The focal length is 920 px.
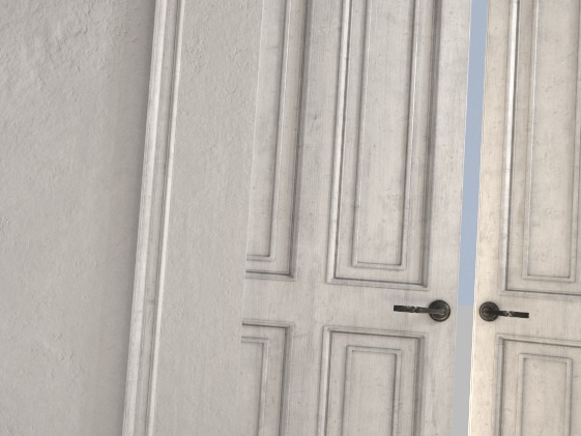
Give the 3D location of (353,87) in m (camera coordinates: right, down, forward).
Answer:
(0.24, -0.50, 3.53)

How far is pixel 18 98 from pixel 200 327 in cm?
116

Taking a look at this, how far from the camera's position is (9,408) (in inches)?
137

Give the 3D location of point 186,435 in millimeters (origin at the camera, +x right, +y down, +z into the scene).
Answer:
(-388, 812, 3445)

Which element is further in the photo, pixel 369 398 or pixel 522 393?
pixel 522 393

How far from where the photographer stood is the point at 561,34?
3.78m

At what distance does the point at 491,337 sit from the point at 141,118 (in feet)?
5.42

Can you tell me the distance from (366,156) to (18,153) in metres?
1.36

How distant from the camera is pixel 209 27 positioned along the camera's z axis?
3.53 metres

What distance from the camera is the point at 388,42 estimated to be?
3532 millimetres

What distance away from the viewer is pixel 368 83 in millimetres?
3528

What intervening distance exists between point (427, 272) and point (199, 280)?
85cm

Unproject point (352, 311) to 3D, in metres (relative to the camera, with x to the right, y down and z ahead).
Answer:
(0.23, 0.35, 3.46)

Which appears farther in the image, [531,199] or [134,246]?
[531,199]

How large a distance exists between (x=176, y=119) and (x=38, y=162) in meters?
0.57

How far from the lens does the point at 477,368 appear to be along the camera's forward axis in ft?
12.5

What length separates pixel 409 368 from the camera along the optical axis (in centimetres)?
346

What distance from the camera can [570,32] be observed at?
3.76 meters

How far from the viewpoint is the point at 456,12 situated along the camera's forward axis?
350 centimetres

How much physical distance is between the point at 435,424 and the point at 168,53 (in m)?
1.71
